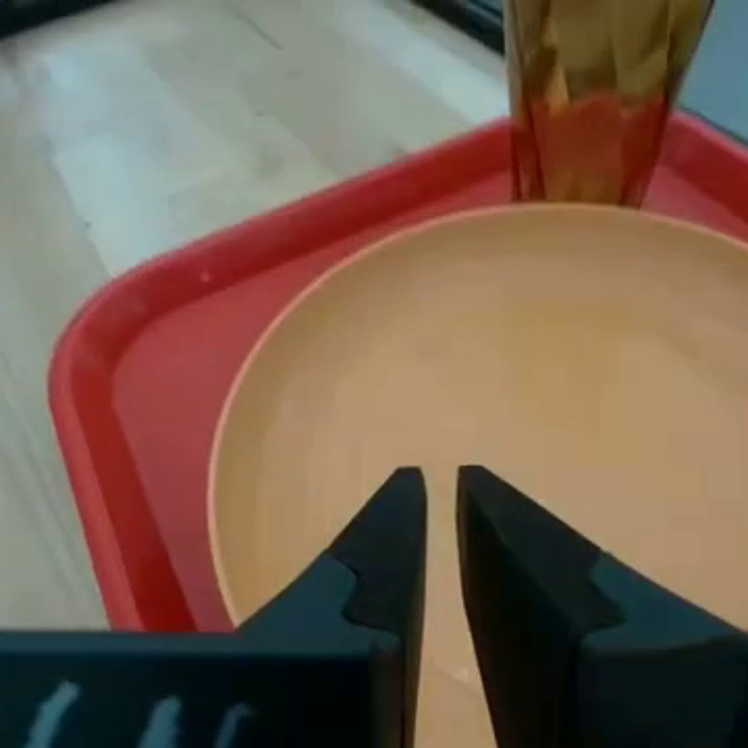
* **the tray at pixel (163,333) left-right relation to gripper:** left
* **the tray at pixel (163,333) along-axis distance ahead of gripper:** 21 centimetres
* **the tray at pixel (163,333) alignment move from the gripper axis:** left 11 centimetres, then down 4 centimetres
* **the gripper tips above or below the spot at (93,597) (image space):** above
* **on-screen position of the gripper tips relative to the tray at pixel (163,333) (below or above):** below
